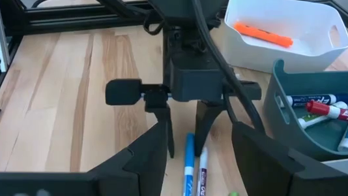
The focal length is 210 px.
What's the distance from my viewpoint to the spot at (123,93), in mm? about 232 mm
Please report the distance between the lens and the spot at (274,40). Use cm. about 42.2 cm
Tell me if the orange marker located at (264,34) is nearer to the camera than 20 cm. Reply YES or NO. NO
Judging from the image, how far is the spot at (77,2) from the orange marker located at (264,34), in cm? about 43.0 cm
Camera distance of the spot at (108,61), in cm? about 39.2 cm
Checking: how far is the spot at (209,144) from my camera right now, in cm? about 29.3 cm
